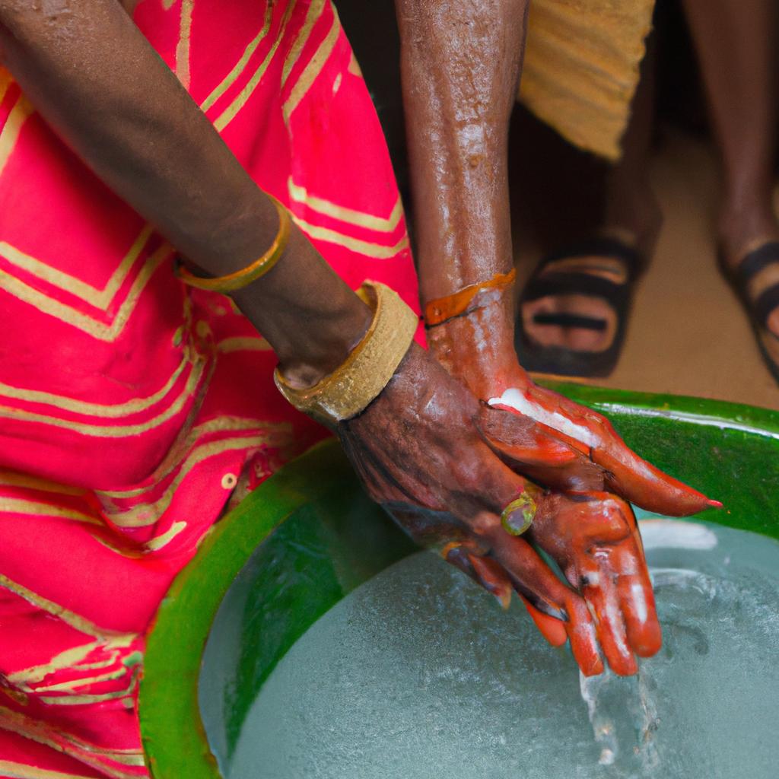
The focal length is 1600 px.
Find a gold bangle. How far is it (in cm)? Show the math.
Position in the image: (360, 360)
Opposite edges: (314, 417), (406, 304)
Size in the image = √((406 - 314)² + (417 - 304)²) = 146 px
Physical size ≈ 6.7 cm
Depth = focal length × physical size / size in the image = 1600 × 6.7 / 146 = 73.4 cm
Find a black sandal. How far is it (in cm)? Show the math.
Position in the image: (585, 287)
Opposite edges: (545, 371), (616, 239)
Size in the image = √((616 - 545)² + (371 - 239)²) = 150 px
Physical size ≈ 13.1 cm
Depth = focal length × physical size / size in the image = 1600 × 13.1 / 150 = 139.7 cm
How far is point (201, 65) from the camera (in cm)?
75.1
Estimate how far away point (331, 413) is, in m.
0.754
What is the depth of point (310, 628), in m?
0.837
